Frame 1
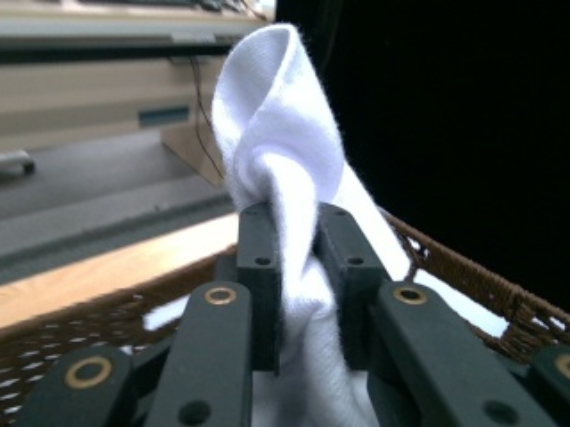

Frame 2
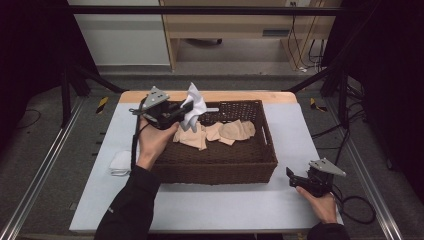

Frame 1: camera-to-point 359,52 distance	1.5 metres
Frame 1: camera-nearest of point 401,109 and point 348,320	Point 348,320
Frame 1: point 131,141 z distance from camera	2.1 metres
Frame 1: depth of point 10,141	1.2 metres
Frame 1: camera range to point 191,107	1.5 metres
